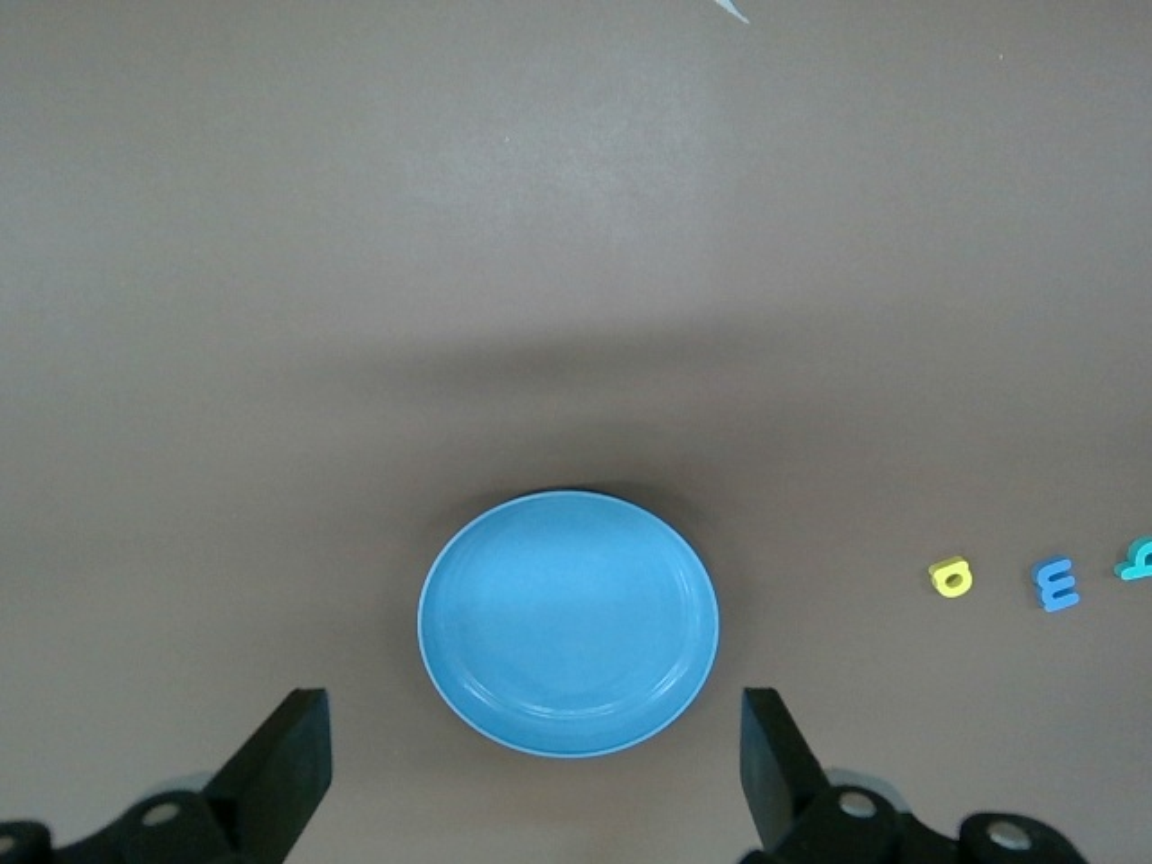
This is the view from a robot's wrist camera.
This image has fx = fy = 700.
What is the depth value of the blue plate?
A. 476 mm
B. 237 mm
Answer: A
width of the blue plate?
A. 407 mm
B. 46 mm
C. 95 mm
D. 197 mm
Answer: D
